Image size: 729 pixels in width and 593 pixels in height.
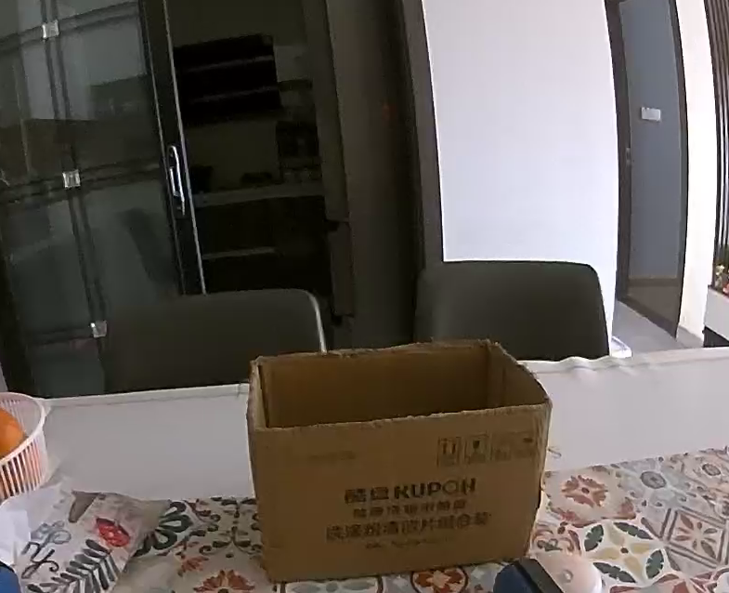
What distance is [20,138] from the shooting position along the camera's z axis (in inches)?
60.86

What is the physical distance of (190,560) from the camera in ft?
1.515

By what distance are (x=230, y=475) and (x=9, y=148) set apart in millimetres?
1526

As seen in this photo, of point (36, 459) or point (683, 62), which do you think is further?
point (683, 62)

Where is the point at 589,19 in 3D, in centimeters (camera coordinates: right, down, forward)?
(72.6, -87.8, 154.4)

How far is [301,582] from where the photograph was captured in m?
0.437

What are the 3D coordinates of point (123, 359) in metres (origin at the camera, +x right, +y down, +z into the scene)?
(-0.397, 0.097, 0.879)

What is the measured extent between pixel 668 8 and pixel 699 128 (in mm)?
831

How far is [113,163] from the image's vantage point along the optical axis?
1.611 m

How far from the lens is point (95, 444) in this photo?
2.201ft

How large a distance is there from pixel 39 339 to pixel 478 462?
1.778 m

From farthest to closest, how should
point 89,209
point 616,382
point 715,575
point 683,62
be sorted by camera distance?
point 683,62
point 89,209
point 616,382
point 715,575

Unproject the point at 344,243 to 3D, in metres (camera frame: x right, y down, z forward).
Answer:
(-0.065, -0.174, 1.892)

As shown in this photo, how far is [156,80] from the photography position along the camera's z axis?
1551 millimetres

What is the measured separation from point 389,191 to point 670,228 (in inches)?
98.66

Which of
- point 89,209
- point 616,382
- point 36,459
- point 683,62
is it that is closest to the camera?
point 36,459

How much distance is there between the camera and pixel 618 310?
3.538 metres

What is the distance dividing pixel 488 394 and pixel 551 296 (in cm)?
55.7

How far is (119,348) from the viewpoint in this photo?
34.77 inches

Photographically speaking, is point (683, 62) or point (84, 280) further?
point (683, 62)

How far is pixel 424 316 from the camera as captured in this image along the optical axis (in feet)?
3.472

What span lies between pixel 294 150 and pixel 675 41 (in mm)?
2242

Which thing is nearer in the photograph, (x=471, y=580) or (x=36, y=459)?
(x=471, y=580)
